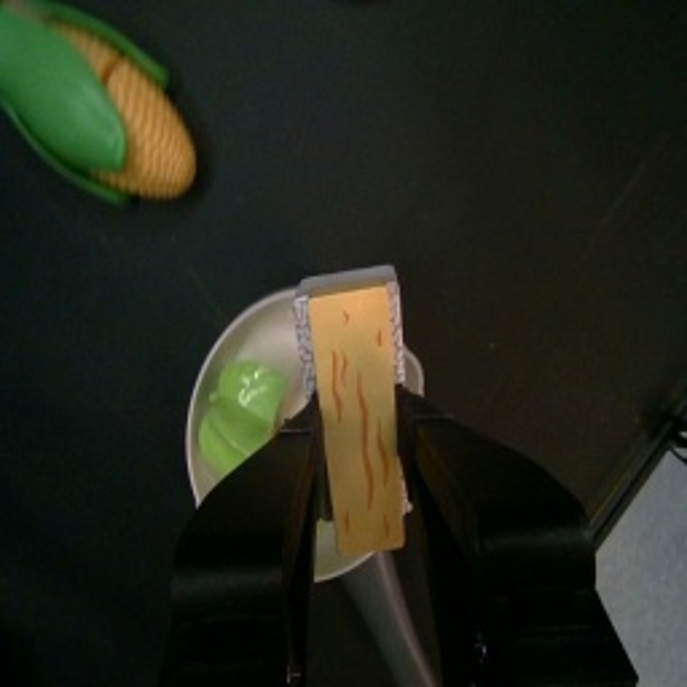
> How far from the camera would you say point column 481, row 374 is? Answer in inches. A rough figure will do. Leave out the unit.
13
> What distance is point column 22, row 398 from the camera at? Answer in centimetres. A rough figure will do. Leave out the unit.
29
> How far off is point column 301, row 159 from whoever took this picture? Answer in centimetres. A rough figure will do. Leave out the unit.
30
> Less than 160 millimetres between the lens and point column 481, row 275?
no
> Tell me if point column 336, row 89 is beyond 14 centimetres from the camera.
yes
